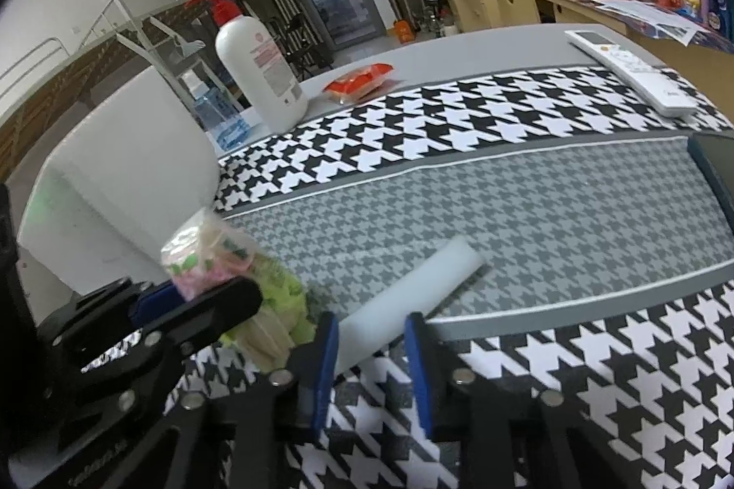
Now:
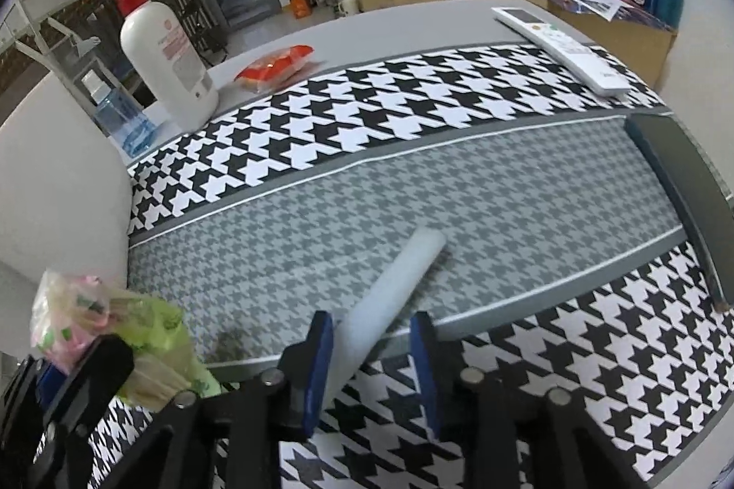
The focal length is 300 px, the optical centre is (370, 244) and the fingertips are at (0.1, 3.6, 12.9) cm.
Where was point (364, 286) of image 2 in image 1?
[393, 275]
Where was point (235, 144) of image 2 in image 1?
[315, 147]
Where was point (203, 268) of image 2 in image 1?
[264, 246]
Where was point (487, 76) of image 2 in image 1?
[551, 96]
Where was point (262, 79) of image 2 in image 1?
[345, 92]
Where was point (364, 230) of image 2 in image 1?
[405, 227]
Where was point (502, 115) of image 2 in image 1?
[559, 132]
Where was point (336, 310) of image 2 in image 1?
[362, 294]
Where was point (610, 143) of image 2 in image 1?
[669, 164]
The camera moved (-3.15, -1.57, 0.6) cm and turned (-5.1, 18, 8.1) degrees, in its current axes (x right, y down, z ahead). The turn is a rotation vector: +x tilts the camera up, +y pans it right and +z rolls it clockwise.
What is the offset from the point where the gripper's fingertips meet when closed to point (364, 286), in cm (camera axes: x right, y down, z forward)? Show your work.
In image 1: (393, 275)
Lens distortion: small
Corrected for the turn = (393, 275) rotated by (5.1, -18, -8.1) degrees = (300, 252)
Disparity in x = 300 - 364 = -64 px
Pixels from centre = 300 - 370 = -70 px
Depth = (focal length × move right - pixels from centre × move ahead) / disparity = (300 × (-3.15) - (-70) × 0.6) / (-64) = (-945 - (-42)) / (-64) = -903 / (-64) = 14.1 cm
Right of the camera = (x - centre x) × depth / focal length = (364 - 370) × 14.1 / 300 = -0.3 cm
Down from the camera = (y - centre y) × depth / focal length = (286 - 244) × 14.1 / 300 = 2.0 cm
From the fingertips = (right, down, depth) - fingertips = (-0.3, 2.0, 14.1) - (0.1, 3.6, 12.9) = (-0.4, -1.6, 1.2) cm
Between the fingers? no
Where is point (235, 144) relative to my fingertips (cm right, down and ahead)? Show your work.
In image 1: (315, 147)
Lens distortion: too large to triangulate
Depth ≈ 21.8 cm
Right of the camera ≈ -11.0 cm
Down from the camera ≈ -8.2 cm
From the fingertips = (right, down, depth) - fingertips = (-11.0, -8.2, 21.8) - (0.1, 3.6, 12.9) = (-11.1, -11.8, 8.9) cm
Between the fingers? no
